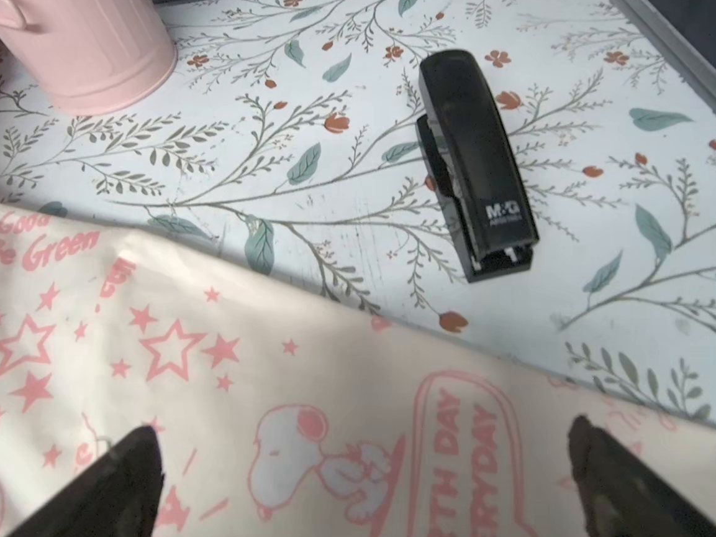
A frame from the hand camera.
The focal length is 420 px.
Quick check: fingertips to the black stapler seen at <477, 163>, along the approach axis, how far? Spell it out.
Eleven centimetres.

Where is the black stapler seen at <477, 163> left-right relative to the gripper fingers, and how far? Spell it out.
Right four centimetres.

